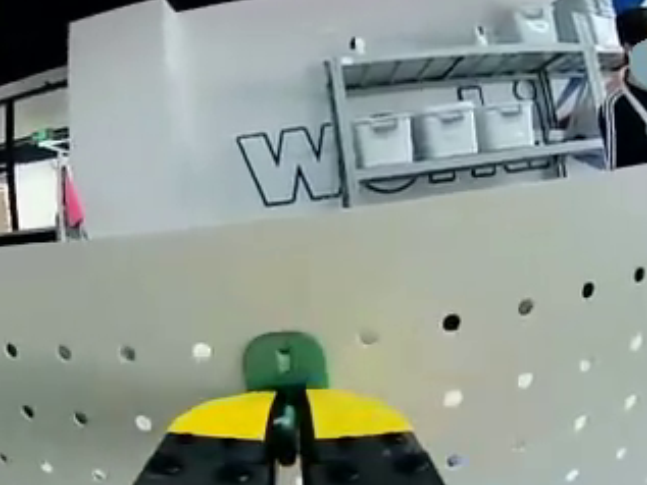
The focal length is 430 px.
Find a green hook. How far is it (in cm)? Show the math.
Pixel: (284, 363)
Edge pixels: (241, 362), (325, 358)
Apparent span = sqrt((325 - 241)**2 + (362 - 358)**2) = 84 px
True span ~ 2.4 cm
Distance from the camera = focal length * true span / apparent span = 430 * 2.4 / 84 = 12.3 cm
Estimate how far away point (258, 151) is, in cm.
264.6
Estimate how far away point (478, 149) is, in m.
2.015
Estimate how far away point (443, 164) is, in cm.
198.4
